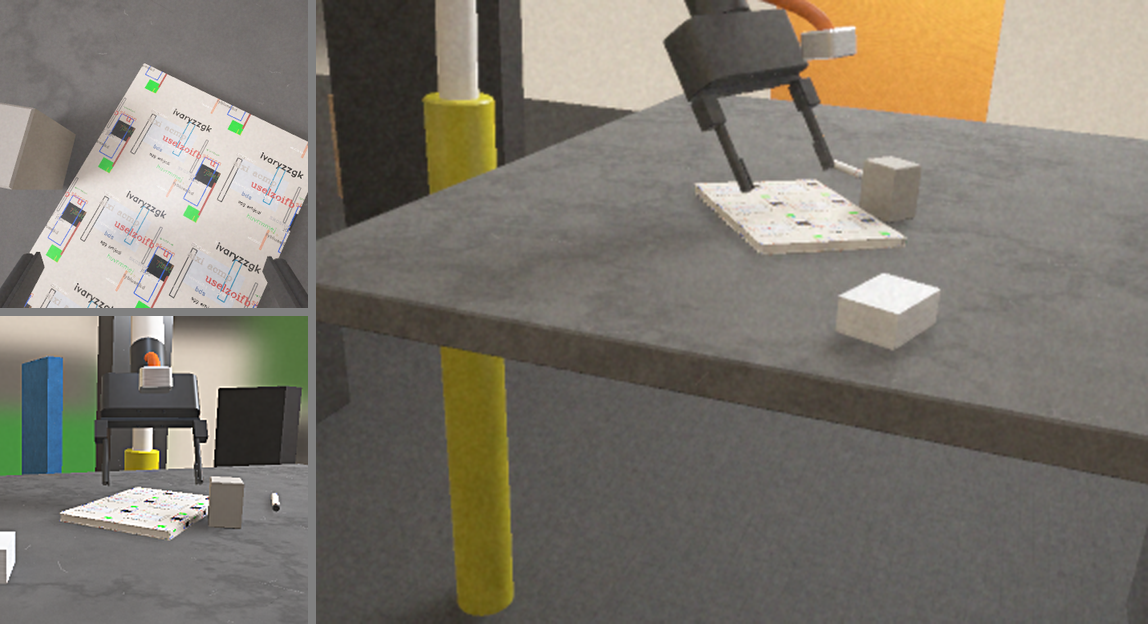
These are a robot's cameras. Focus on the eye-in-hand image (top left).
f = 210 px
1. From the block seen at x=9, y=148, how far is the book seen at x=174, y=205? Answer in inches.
Approximately 3.7 in.
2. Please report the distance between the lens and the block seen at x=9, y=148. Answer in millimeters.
About 99 mm from the camera.
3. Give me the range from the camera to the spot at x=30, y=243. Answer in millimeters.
141 mm, roughly.
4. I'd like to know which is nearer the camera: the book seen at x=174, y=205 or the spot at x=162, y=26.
The closer one is the book seen at x=174, y=205.
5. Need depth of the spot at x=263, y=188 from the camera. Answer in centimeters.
Maybe 13.3 cm.
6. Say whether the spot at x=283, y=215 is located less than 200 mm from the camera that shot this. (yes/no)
Yes.
